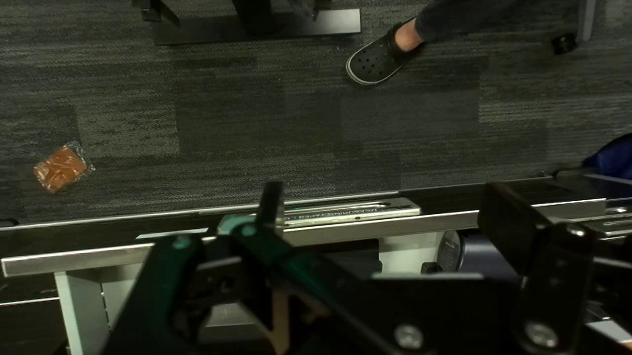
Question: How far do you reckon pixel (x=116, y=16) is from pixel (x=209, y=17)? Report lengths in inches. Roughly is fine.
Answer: 12 inches.

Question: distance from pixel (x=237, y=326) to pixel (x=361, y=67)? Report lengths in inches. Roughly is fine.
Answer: 38 inches.

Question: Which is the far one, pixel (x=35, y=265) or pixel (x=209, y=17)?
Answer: Pixel (x=209, y=17).

